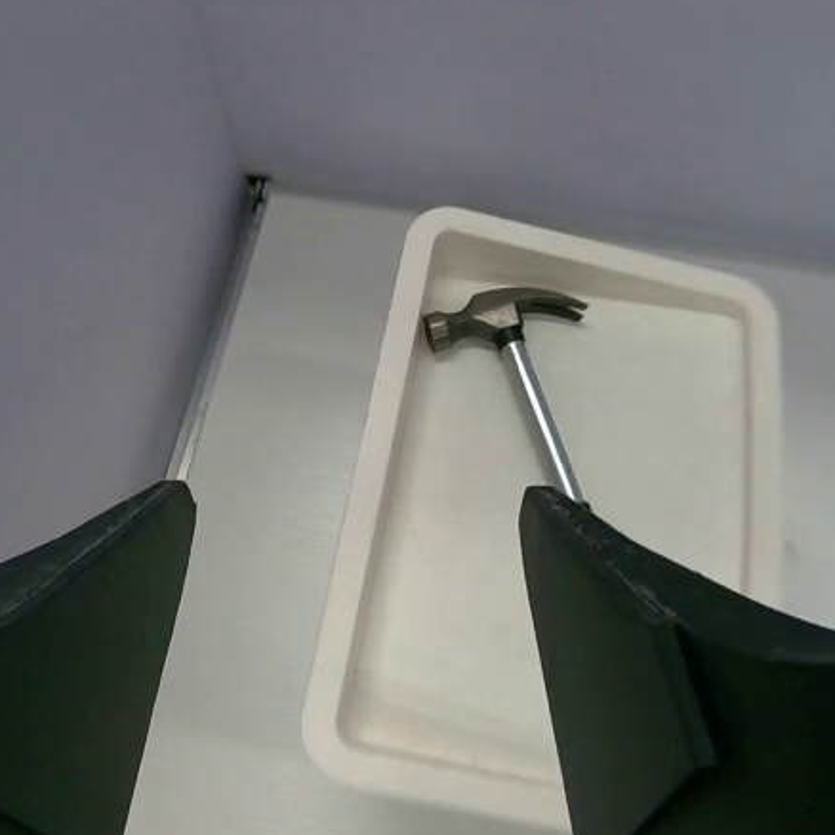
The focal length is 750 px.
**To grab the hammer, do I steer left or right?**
Going by the photo, right.

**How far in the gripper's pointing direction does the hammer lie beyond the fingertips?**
Looks like 19 centimetres.

